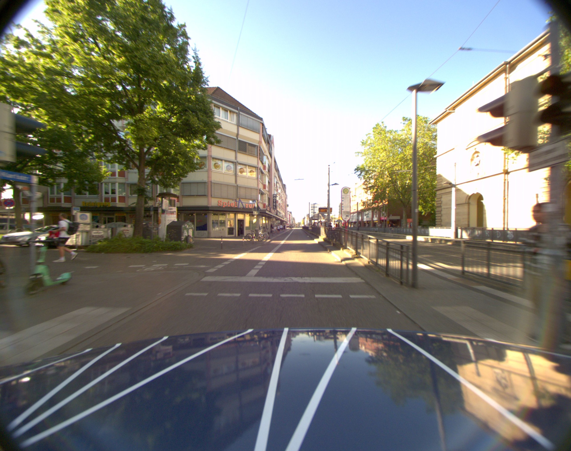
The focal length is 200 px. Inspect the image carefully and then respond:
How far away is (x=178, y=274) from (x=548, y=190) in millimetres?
25180

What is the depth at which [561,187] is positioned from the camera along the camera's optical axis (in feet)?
48.1

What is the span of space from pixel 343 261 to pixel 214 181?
1996cm

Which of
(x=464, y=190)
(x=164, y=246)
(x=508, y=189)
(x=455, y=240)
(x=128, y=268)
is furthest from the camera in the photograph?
(x=464, y=190)

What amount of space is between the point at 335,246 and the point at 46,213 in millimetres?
34626

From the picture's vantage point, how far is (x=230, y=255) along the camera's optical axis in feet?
36.8

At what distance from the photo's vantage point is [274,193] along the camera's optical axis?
40908 mm

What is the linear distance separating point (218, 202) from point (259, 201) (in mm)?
6519

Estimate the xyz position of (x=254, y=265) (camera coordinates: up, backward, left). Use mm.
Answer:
(-1532, -8237, 1340)

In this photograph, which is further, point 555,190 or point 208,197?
point 208,197

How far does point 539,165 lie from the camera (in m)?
2.06

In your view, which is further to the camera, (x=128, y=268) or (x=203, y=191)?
(x=203, y=191)

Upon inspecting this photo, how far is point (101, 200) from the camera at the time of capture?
24.0 m

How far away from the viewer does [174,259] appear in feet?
32.5

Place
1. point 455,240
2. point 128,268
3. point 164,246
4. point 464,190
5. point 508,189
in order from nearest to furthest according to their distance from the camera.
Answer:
point 128,268 < point 164,246 < point 455,240 < point 508,189 < point 464,190

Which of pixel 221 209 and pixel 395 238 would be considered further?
pixel 221 209

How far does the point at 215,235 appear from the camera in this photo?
23.8 m

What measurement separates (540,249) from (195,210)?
78.8 feet

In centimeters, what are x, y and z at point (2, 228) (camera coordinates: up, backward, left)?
(-2, -1562, 2216)

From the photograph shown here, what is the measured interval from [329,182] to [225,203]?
41.1ft

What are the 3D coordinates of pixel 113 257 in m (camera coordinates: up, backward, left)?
(-1.51, -10.37, 8.97)

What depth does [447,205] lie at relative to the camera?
25.5 m

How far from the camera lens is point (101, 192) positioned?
24.0 meters
